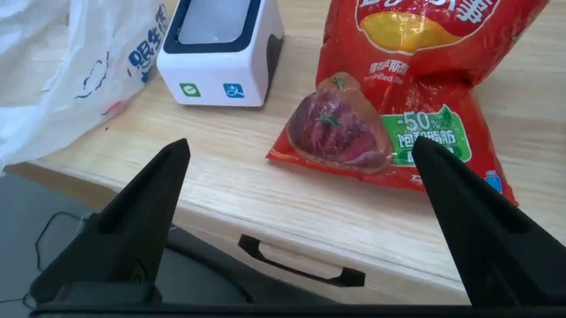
If I'm looking through this camera, how far away is pixel 325,87? No need to be exact. Tell me briefly.
Approximately 20 cm.
distance camera pixel 454,74
No need to be exact. Tell me briefly.
Roughly 19 cm from the viewpoint.
How far is pixel 242,202 to pixel 454,74? No need to be exact. Tell me briefly.
Roughly 18 cm.
Estimate the distance between the camera and pixel 350,168. No need to be exact. Tell me briefly.
Maybe 20 cm.
